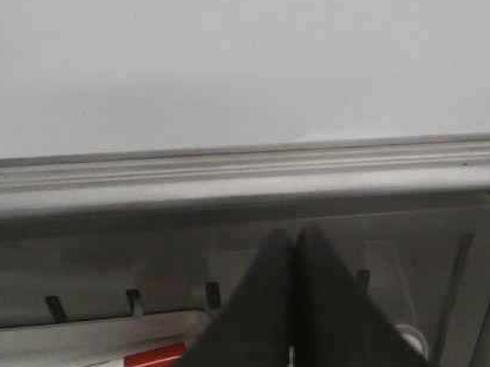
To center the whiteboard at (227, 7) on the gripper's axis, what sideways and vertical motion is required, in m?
Shift 0.024m to the left and 0.035m up.
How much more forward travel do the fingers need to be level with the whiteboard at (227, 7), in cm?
Approx. 9.9cm.
